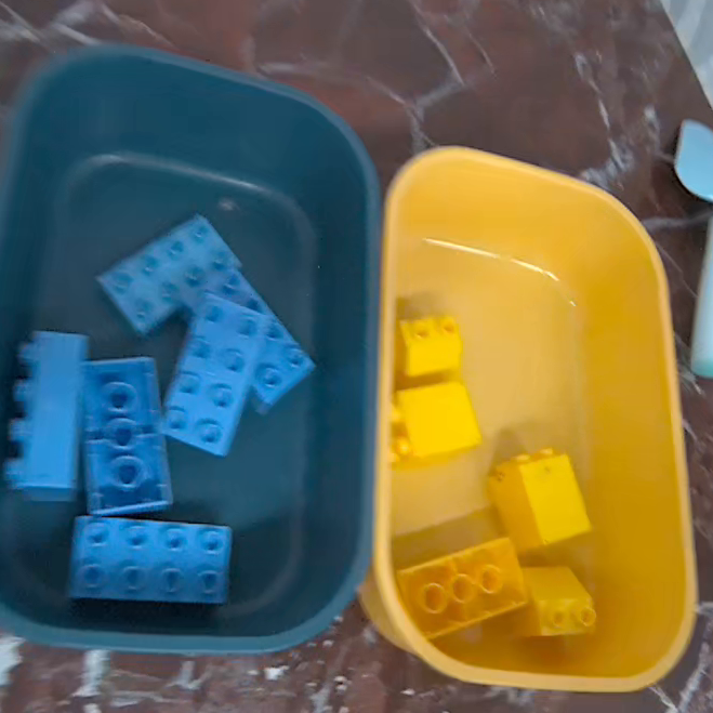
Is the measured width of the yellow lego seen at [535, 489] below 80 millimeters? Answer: Yes
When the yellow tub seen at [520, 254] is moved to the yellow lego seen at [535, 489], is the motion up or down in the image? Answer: Down
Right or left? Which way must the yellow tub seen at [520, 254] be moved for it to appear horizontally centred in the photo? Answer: Left
